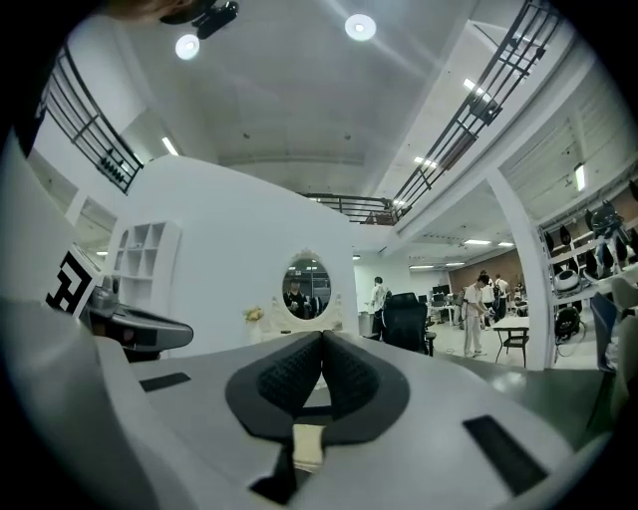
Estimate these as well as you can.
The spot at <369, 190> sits 5.2 m from the camera.
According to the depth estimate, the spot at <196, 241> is 1.4 m from the camera.
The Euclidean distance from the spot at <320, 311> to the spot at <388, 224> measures 3.3 m.
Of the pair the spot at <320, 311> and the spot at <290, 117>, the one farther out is the spot at <290, 117>.
